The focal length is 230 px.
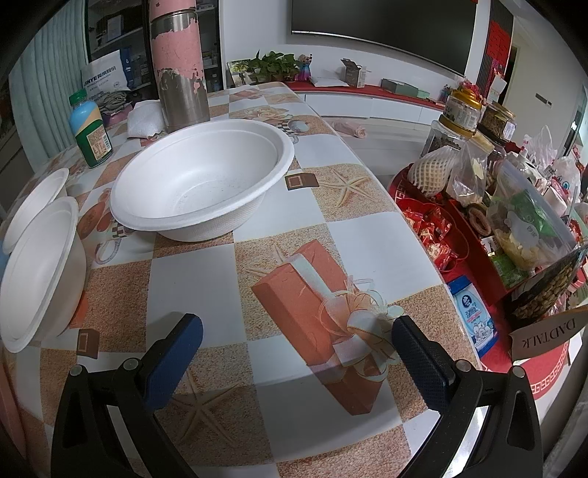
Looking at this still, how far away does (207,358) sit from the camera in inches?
3.89

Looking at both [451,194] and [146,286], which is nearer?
[146,286]

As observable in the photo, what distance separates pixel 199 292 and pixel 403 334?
11.0 centimetres

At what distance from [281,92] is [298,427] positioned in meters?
0.462

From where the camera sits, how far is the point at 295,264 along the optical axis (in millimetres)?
129

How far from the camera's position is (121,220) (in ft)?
0.315

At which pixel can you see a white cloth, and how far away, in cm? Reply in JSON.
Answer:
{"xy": [145, 117], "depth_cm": 24.4}

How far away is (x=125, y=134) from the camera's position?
0.283 meters

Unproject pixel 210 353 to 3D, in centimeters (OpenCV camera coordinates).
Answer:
(-4.3, 5.1, 10.0)

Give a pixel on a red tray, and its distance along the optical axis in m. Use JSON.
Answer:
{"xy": [476, 268], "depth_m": 0.338}

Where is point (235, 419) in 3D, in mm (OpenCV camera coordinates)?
(-28, 78, 81)

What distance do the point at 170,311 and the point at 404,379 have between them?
130mm

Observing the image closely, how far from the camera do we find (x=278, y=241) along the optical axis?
13.9 cm

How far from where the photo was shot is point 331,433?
0.076m

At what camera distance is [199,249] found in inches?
5.45

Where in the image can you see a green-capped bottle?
(90,128)

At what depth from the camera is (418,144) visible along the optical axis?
147.4cm

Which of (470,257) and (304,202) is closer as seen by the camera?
(304,202)

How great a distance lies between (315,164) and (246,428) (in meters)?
0.195

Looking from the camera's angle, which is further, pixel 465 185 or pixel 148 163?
pixel 465 185
